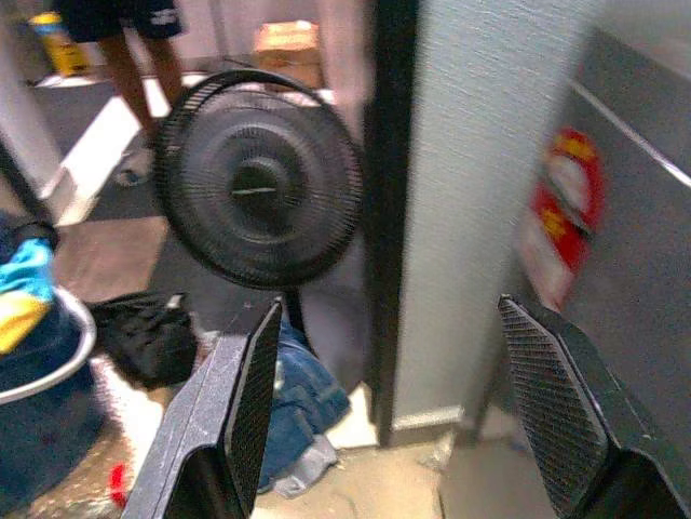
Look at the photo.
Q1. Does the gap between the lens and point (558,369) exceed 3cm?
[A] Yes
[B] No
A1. A

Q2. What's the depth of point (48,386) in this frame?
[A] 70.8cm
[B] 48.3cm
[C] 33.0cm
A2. B

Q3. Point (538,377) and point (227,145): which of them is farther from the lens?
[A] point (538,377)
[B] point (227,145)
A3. B

